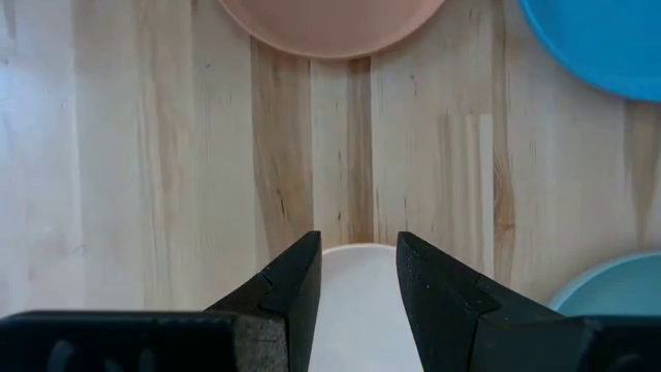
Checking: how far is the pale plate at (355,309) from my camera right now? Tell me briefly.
About 24.9 cm from the camera.
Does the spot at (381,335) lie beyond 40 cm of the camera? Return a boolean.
false
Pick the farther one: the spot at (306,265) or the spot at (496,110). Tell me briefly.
The spot at (496,110), I'd say.
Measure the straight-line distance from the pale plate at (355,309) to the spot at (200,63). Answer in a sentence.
That's roughly 21.6 cm.
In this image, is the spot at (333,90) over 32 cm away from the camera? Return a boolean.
false
